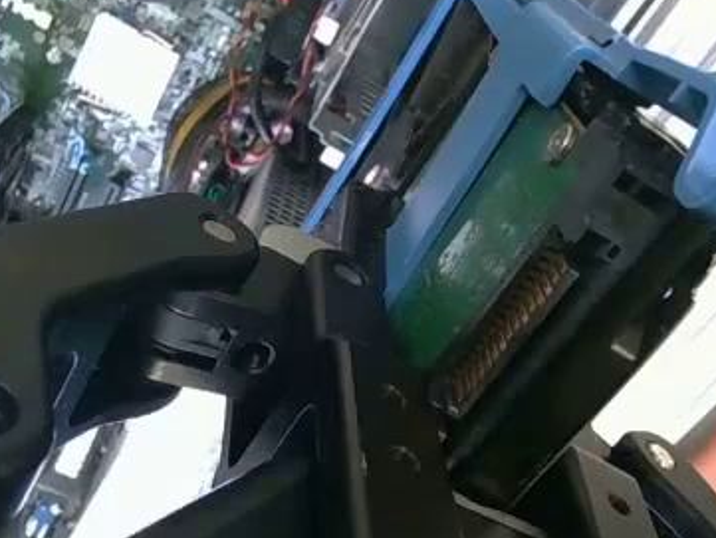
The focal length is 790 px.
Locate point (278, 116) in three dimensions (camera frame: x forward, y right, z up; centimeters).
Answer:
(37.0, -3.7, 7.1)

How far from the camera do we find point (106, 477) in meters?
0.436

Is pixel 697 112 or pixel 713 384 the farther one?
pixel 713 384

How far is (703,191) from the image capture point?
0.079 meters

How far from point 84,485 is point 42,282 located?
0.392 meters

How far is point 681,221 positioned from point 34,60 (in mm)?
403

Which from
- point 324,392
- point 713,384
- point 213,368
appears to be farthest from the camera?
point 713,384

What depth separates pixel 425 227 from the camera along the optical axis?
0.124 m

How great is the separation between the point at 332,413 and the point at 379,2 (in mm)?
216

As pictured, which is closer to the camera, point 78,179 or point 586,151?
point 586,151

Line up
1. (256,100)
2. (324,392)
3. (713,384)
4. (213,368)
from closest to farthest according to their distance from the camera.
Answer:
(324,392)
(213,368)
(256,100)
(713,384)

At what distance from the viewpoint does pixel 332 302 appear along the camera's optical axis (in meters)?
0.106

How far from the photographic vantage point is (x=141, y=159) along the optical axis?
442 mm

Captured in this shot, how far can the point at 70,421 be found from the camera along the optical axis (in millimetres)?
98

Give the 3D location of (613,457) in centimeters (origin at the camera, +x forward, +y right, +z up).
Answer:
(11.8, 3.9, -2.9)

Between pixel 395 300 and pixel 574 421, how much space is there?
1.37 inches

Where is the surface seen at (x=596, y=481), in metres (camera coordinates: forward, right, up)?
(0.100, 0.031, -0.027)

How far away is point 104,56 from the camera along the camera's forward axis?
16.09 inches

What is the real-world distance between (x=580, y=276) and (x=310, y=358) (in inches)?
1.36

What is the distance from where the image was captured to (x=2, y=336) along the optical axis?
0.075 metres

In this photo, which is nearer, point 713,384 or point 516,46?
point 516,46

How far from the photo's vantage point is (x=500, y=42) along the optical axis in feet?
0.426
